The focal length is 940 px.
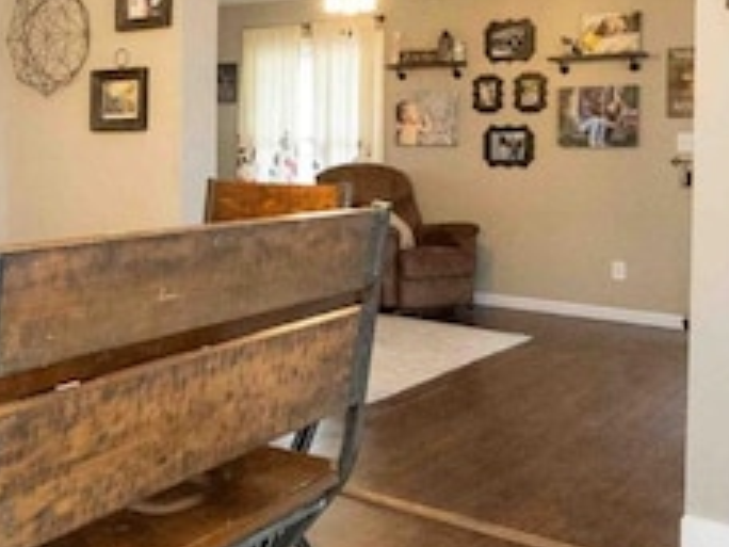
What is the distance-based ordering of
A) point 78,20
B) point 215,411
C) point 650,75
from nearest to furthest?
point 215,411
point 78,20
point 650,75

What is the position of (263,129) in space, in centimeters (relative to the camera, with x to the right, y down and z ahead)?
(-85, -119, 765)

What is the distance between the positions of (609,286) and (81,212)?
400 cm

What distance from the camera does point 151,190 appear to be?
3.22 meters

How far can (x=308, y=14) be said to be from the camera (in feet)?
24.4

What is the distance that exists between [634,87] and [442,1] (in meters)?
1.47

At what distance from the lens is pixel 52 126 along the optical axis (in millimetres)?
3408

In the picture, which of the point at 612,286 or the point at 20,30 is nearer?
the point at 20,30

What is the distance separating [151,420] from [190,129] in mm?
2200

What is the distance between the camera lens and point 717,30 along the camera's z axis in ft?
7.69

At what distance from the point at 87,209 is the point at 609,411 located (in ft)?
7.43

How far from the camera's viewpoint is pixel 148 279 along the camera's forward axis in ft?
3.40

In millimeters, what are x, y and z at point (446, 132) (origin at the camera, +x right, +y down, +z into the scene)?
(534, -1028, 6960)

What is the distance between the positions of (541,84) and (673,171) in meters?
0.99

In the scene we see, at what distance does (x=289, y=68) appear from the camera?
7.49 m

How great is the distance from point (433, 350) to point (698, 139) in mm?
2915

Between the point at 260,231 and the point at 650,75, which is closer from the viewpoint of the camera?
the point at 260,231

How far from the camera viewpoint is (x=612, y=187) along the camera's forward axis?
642 cm

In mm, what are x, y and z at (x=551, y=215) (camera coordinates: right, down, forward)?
(1170, -411, 6632)

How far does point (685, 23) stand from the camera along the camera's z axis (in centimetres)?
603

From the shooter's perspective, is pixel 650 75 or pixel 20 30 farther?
pixel 650 75

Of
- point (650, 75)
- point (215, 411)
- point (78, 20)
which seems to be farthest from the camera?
point (650, 75)

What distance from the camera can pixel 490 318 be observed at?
20.9 ft
